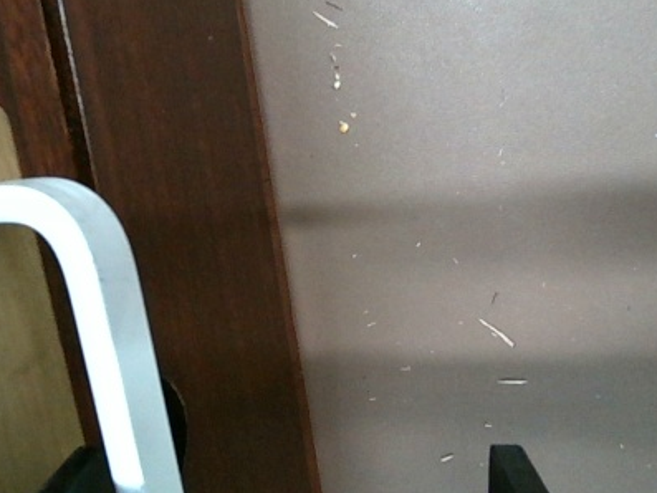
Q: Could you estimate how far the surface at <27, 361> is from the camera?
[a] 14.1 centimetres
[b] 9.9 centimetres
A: a
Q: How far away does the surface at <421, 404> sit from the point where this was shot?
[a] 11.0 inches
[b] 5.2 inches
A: a
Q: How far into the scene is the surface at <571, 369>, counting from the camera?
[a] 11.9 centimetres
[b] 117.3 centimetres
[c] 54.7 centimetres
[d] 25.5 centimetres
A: d
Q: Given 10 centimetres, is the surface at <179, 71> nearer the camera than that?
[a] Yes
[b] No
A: b
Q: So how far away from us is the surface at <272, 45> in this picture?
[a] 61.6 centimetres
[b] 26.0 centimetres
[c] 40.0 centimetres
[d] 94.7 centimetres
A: b
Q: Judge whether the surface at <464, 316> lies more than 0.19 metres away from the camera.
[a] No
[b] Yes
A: b
